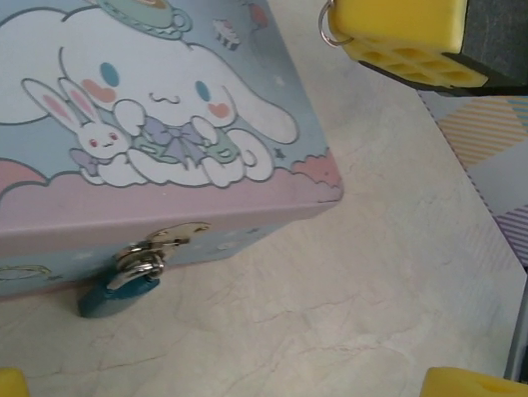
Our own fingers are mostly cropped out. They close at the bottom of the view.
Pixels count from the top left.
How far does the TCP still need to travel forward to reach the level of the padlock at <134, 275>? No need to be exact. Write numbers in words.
two inches
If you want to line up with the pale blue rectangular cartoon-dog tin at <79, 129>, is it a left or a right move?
left
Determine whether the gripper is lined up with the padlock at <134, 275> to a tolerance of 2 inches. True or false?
true
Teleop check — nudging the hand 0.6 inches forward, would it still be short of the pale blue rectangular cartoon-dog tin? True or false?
true
